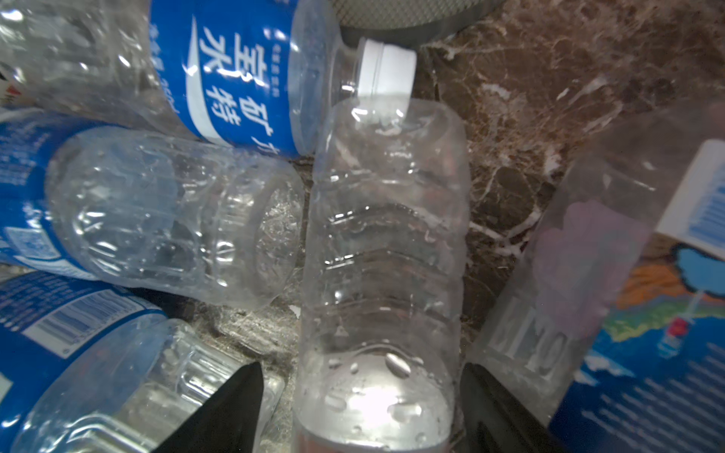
Query: So how far away from us is the surface at (x=512, y=49) in this picture? Use a full sentence.
Result: The surface at (x=512, y=49) appears at a camera distance of 13.8 centimeters.
Query: What is the Euclidean distance between the white-capped bottle at (x=242, y=74) and the surface at (x=576, y=52)? Use a full sentence.
Result: The segment joining the white-capped bottle at (x=242, y=74) and the surface at (x=576, y=52) has a length of 17.1 centimeters.
Query: Checking: how far is the white-capped bottle at (x=242, y=74) from my camera right now? Use a full sentence.
Result: Relative to the camera, the white-capped bottle at (x=242, y=74) sits at a depth of 8.2 centimeters.
Query: Can you see whether the surface at (x=576, y=52) or the surface at (x=226, y=270) is farther from the camera? Use a full sentence.
Result: Comparing the surface at (x=576, y=52) with the surface at (x=226, y=270), the object at greater depth is the surface at (x=576, y=52).
Query: Please compare the surface at (x=204, y=231) and the surface at (x=537, y=188) and say which is nearer to the camera. Use a full sentence.
Result: Looking at the surface at (x=204, y=231) and the surface at (x=537, y=188), what sits nearer the lens is the surface at (x=204, y=231).
Query: Give me the depth of the surface at (x=505, y=289). Use a full sentence.
Result: The camera is separated from the surface at (x=505, y=289) by 14.0 centimeters.
Query: How far off is the surface at (x=531, y=14) from whoever took this picture? Use a full sentence.
Result: The range from the camera to the surface at (x=531, y=14) is 13.8 centimeters.
Query: What distance separates the surface at (x=505, y=289) from the surface at (x=226, y=270)? Use a full sentence.
Result: The Euclidean distance from the surface at (x=505, y=289) to the surface at (x=226, y=270) measures 13.7 centimeters.
